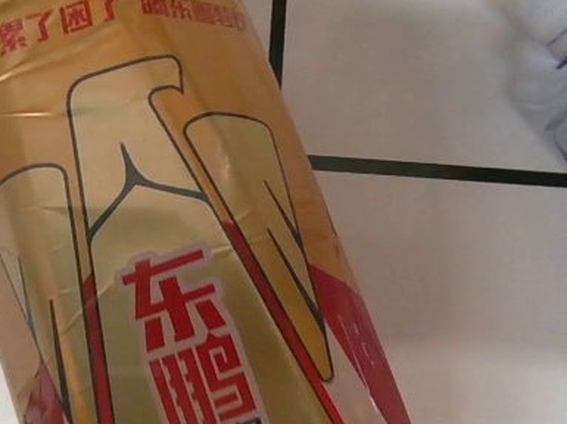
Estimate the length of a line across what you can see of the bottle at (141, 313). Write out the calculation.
Physical span: about 5.9 cm
Edges: (2, 360), (338, 248)
Span in the image = sqrt((338 - 2)^2 + (360 - 248)^2) = 354 px
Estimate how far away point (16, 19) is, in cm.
8.7
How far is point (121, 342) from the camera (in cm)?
8.5
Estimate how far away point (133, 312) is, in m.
0.085
